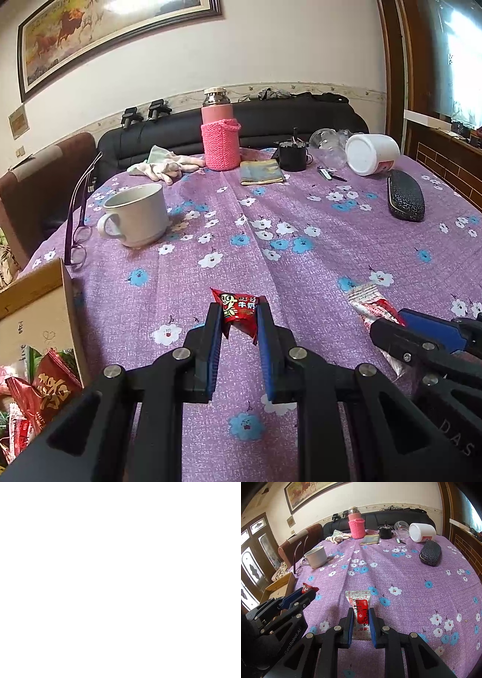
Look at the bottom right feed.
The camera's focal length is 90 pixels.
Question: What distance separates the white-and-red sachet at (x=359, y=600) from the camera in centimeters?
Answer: 12.8 centimeters.

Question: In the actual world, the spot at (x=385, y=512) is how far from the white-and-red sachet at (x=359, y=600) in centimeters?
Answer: 143.3 centimeters.

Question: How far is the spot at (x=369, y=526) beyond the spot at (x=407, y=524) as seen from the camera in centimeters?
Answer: 80.8 centimeters.

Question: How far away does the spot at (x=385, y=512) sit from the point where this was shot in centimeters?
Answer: 99.3 centimeters.

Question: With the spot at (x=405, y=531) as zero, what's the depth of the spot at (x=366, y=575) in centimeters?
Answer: -10.2 centimeters.

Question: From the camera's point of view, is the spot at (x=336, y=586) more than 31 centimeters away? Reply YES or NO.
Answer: NO.

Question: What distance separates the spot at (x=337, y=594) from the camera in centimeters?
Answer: 21.1 centimeters.

